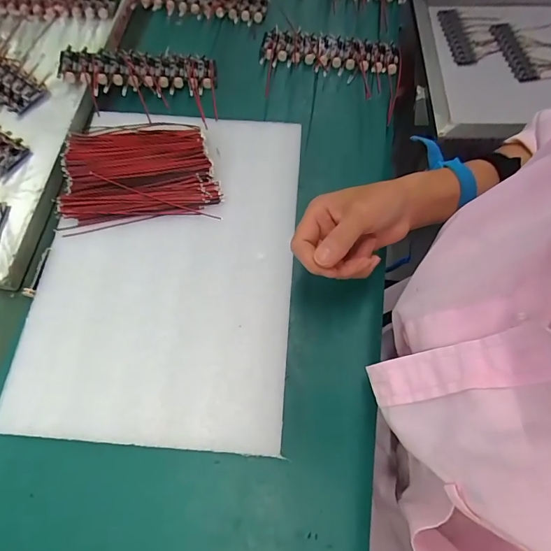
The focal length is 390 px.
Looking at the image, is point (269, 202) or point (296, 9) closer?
point (269, 202)

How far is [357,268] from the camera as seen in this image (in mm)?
292

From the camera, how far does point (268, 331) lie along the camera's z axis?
0.329 meters

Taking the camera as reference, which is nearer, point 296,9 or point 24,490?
point 24,490

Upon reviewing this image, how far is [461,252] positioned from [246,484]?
224mm

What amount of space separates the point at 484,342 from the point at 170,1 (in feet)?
1.766

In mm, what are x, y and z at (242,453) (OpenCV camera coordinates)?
(-25, 132, 292)

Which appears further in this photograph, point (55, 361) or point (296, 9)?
point (296, 9)

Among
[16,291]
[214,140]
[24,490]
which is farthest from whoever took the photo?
[214,140]

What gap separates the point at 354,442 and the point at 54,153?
1.248 ft

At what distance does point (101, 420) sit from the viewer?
299mm

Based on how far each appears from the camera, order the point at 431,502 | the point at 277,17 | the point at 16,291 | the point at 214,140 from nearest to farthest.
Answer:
the point at 431,502, the point at 16,291, the point at 214,140, the point at 277,17

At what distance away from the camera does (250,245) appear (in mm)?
360

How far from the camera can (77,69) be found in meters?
0.418

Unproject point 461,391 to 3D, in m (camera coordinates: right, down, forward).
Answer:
(0.106, 0.066, 0.224)

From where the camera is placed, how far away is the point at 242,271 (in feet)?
1.147

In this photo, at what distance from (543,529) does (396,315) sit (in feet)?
0.508

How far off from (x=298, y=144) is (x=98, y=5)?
0.985ft

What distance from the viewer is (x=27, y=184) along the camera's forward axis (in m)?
0.372

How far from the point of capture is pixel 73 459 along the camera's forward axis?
29.3 centimetres

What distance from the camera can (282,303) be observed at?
341 millimetres

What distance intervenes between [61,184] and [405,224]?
0.313 metres

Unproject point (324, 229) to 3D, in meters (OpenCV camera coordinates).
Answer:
(0.037, -0.035, 0.299)
